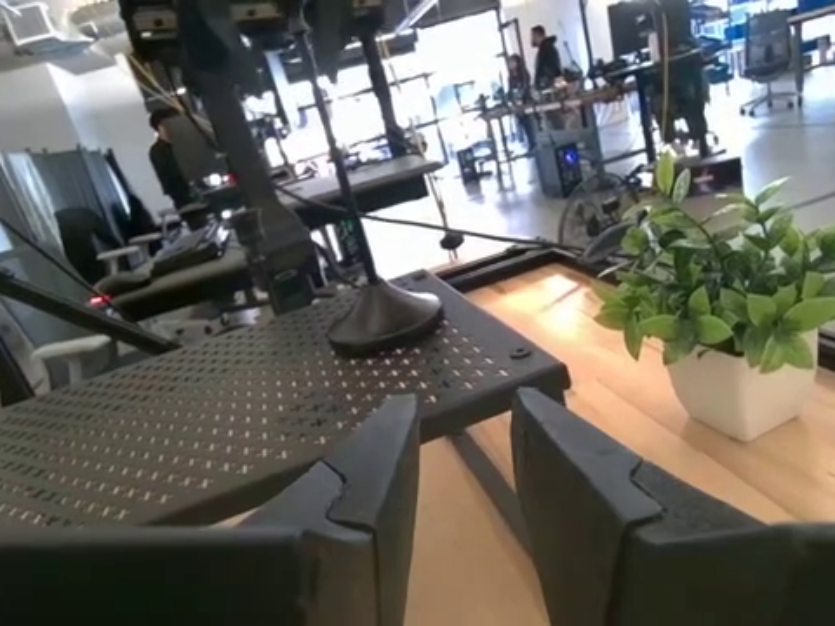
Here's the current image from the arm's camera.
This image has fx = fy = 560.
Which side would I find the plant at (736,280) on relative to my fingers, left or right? Right
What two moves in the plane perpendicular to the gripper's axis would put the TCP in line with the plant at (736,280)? Right 6.8 inches, down 1.5 inches
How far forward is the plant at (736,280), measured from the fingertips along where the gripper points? 8.5 inches
